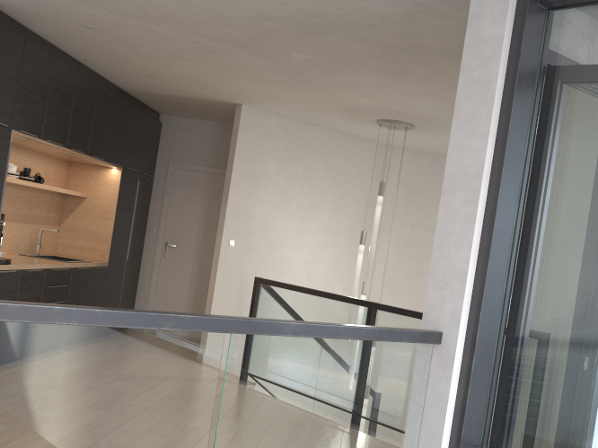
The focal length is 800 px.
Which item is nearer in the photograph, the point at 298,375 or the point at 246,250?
the point at 298,375

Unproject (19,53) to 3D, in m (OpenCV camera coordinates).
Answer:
(-2.10, -1.28, 6.12)

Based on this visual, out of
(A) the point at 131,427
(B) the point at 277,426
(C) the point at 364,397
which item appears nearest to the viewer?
(A) the point at 131,427

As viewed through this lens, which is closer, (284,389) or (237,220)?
(284,389)

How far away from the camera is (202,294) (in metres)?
9.86

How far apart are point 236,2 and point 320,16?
493 mm

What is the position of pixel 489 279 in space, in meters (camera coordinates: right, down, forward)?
(0.75, 0.22, 3.11)

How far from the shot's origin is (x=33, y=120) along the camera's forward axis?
651cm

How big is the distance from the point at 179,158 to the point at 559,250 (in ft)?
24.4

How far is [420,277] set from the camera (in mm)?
9599

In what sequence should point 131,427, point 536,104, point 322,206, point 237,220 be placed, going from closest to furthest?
point 131,427
point 536,104
point 237,220
point 322,206

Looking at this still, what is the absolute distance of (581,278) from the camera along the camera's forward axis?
2916 millimetres

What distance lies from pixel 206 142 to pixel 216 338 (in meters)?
7.59

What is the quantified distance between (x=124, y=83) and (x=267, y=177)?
1.74 metres

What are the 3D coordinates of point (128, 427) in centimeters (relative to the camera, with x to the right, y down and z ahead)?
(-50, 60, 235)

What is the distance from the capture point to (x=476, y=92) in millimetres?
3207

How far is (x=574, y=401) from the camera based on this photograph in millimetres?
2867

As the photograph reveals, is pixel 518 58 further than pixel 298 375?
Yes

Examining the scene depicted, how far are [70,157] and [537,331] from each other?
611cm

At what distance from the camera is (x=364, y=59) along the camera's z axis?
557cm

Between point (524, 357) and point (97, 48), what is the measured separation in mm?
4825

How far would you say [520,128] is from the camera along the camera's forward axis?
10.3 feet

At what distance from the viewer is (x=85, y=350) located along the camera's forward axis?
2.25 m
